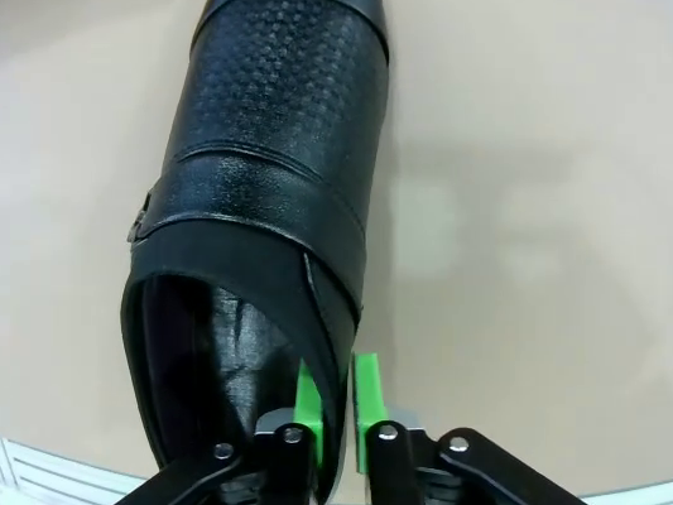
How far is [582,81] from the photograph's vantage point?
17.5cm

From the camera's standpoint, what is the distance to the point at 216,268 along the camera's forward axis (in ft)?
0.347

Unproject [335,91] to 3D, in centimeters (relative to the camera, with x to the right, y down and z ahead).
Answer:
(0.0, -5.0, 13.6)

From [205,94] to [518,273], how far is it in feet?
0.482

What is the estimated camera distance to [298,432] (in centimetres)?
10.4

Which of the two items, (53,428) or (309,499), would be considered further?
(53,428)

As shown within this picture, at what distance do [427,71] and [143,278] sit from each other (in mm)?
146

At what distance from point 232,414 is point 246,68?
112 millimetres

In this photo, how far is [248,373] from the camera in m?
0.147

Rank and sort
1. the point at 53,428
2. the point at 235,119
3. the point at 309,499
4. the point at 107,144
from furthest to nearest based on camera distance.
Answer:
the point at 53,428 > the point at 107,144 > the point at 235,119 > the point at 309,499

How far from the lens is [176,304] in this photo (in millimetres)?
138

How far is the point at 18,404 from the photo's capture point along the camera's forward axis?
0.856ft

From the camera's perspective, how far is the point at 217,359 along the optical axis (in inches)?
5.78

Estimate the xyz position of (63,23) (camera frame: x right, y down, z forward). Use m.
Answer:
(-0.162, -0.137, 0.215)

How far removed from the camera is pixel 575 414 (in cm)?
19.6

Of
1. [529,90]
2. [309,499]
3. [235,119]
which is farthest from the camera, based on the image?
[529,90]

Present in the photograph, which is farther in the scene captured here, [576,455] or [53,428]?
[53,428]

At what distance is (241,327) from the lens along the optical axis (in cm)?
14.8

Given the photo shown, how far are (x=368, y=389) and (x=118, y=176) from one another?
175 mm

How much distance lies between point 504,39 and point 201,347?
17.6cm

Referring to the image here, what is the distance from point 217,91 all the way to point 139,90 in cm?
11.1

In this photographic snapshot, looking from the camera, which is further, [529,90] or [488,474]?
[529,90]

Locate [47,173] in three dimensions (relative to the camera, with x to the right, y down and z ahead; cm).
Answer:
(-16.9, -4.6, 22.9)
